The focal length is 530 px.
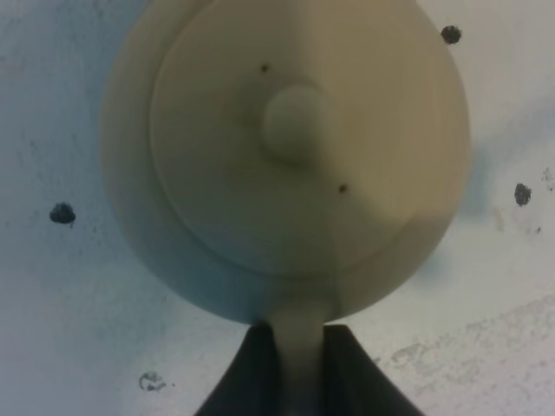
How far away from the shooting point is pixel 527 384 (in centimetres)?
18.3

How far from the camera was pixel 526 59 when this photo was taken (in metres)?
0.172

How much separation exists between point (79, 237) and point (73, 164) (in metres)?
0.025

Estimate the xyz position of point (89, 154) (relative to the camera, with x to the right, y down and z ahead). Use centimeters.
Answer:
(-6.2, -1.7, 17.7)

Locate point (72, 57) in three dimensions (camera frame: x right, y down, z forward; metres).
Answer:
(-0.067, -0.048, 0.174)

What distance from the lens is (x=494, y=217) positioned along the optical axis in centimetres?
17.7

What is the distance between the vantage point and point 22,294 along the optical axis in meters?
0.182

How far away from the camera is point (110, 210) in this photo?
0.586 ft

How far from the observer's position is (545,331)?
181 mm

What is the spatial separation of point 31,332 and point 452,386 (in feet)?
0.479

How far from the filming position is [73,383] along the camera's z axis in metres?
0.185

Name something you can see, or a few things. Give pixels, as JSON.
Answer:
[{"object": "brown teapot", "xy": [295, 130]}]

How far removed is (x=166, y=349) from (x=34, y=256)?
0.180ft

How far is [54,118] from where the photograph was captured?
0.176 meters

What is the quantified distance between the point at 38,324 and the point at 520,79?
0.181 m
